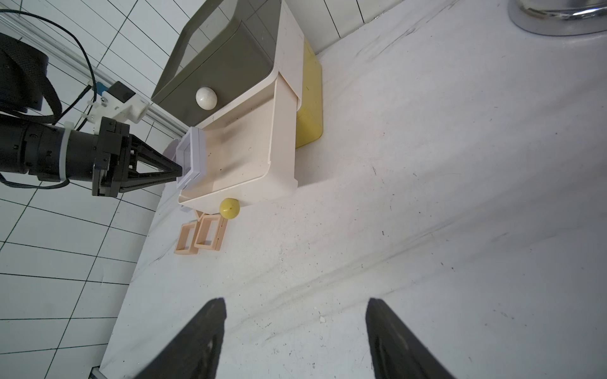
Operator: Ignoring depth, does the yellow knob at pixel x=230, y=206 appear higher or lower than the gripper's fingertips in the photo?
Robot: The yellow knob at pixel x=230, y=206 is higher in the photo.
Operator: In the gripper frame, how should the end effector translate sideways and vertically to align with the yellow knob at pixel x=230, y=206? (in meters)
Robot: Move 0.093 meters left and 0.065 meters down.
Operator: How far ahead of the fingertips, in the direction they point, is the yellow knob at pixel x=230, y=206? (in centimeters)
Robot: Roughly 19.5 centimeters ahead of the tips.
